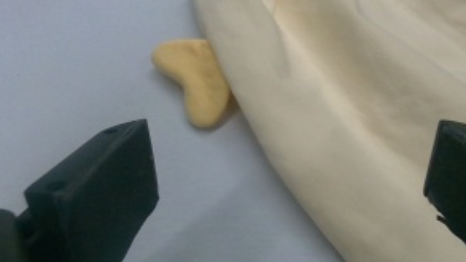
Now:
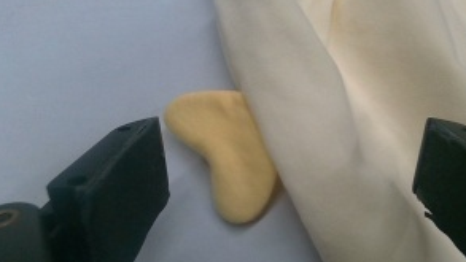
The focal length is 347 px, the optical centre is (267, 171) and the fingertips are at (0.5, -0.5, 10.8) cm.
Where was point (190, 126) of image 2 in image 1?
[169, 61]
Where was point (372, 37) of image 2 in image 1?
[305, 4]
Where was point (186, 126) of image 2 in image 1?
[166, 61]
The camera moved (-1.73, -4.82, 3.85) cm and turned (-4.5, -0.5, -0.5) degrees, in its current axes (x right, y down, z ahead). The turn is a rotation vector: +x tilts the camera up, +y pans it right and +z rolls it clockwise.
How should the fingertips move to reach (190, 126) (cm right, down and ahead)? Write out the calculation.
In image 1: (169, 61)
Lens distortion: small
With the camera's turn undone = (169, 61) rotated by (4.5, 0.5, 0.5) degrees = (171, 30)
Shift in y = 30 - 126 = -96 px
Pixels from centre = 30 - 171 = -141 px
Depth = (focal length * move down - pixels from centre * move ahead) / shift = (347 * (-4.82) - (-141) * 3.85) / (-96) = (-1672.54 - (-542.85)) / (-96) = -1129.69 / (-96) = 11.8 cm
Right of the camera = (x - centre x) * depth / focal length = (190 - 267) * 11.8 / 347 = -2.6 cm
Down from the camera = (y - centre y) * depth / focal length = (126 - 171) * 11.8 / 347 = -1.5 cm
Offset = (right, down, depth) - fingertips = (-2.6, -1.5, 11.8) - (0.5, -0.5, 10.8) = (-3.1, -1.0, 1.0) cm
If I closed now, would that point be between the fingertips? maybe
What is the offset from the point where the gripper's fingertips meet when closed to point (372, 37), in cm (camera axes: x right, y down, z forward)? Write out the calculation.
In image 1: (305, 4)
Lens distortion: small
With the camera's turn undone = (305, 4) rotated by (4.5, 0.5, 0.5) degrees = (311, -31)
Shift in y = -31 - 37 = -68 px
Pixels from centre = -31 - 171 = -202 px
Depth = (focal length * move down - pixels from centre * move ahead) / shift = (347 * (-4.82) - (-202) * 3.85) / (-68) = (-1672.54 - (-777.7)) / (-68) = -894.84 / (-68) = 13.2 cm
Right of the camera = (x - centre x) * depth / focal length = (372 - 267) * 13.2 / 347 = 4.0 cm
Down from the camera = (y - centre y) * depth / focal length = (37 - 171) * 13.2 / 347 = -5.1 cm
Offset = (right, down, depth) - fingertips = (4.0, -5.1, 13.2) - (0.5, -0.5, 10.8) = (3.5, -4.6, 2.4) cm
If I closed now, would that point be between the fingertips? no
